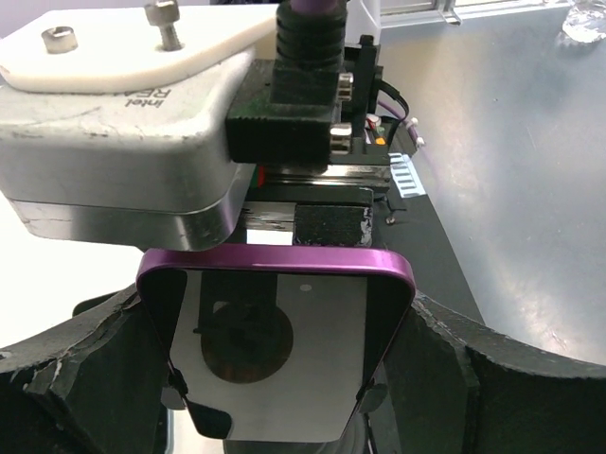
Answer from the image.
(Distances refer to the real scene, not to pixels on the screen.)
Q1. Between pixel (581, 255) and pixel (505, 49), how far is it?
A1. 14.6 in

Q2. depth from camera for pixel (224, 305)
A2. 4.2 in

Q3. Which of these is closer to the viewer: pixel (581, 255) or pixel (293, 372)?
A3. pixel (293, 372)

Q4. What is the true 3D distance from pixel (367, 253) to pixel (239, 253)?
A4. 1.2 in

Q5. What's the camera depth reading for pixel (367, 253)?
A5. 4.0 in

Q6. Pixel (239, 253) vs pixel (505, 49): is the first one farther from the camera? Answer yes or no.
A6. no

